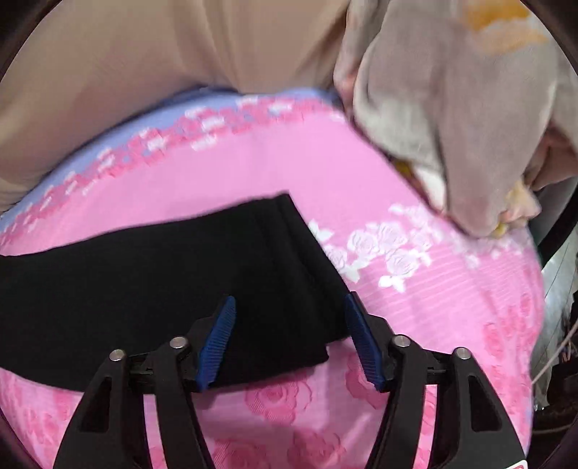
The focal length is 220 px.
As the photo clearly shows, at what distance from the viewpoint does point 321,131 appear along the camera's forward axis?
26.4 cm

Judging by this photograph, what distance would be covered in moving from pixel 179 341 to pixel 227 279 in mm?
69

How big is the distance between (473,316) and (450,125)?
0.655 feet

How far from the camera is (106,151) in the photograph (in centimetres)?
28.9

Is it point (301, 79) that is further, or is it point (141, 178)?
point (301, 79)

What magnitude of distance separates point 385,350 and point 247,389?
8.0cm

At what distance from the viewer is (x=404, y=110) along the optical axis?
21.7cm

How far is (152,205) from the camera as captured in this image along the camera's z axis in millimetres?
203

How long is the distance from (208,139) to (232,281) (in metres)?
0.221

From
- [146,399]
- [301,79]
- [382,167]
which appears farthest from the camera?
[301,79]

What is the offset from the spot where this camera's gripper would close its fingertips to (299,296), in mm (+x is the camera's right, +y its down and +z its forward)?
(5, -3, 2)

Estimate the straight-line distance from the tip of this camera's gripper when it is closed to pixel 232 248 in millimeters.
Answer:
56

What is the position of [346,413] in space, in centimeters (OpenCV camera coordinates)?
(3.2, 9.7, 9.4)

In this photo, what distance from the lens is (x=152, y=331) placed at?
0.386 ft

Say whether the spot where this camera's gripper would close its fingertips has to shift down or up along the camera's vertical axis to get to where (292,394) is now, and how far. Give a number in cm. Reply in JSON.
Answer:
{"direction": "down", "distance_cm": 4.9}

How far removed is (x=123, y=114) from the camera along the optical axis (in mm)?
280

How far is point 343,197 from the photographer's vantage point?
19.2 centimetres

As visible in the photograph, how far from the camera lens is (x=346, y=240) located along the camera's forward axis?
6.47 inches

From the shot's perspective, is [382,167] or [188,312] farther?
[382,167]

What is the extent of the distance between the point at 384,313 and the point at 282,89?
15.12 inches

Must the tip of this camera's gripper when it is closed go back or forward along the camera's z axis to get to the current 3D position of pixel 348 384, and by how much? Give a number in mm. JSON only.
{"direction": "back", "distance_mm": 25}

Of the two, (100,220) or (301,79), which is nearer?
(100,220)

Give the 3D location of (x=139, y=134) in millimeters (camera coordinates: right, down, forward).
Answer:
(-273, -194, 311)

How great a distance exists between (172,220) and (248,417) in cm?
15.7

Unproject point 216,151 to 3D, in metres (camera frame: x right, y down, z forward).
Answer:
(-0.088, -0.108, 0.249)

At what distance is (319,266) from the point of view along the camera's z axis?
0.466 ft

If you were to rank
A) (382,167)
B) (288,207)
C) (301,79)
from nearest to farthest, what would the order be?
(288,207) → (382,167) → (301,79)
